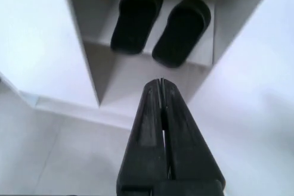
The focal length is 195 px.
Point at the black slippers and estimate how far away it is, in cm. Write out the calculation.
Location: (134, 19)
Endpoints: (119, 16), (153, 24)
Size in the image = √((153 - 119)² + (24 - 16)²) = 35 px
Actual size ≈ 9.3 cm
Depth = focal length · actual size / size in the image = 195 · 9.3 / 35 = 51.8 cm
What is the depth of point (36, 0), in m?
0.334
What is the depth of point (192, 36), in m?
0.440
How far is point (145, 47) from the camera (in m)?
0.484
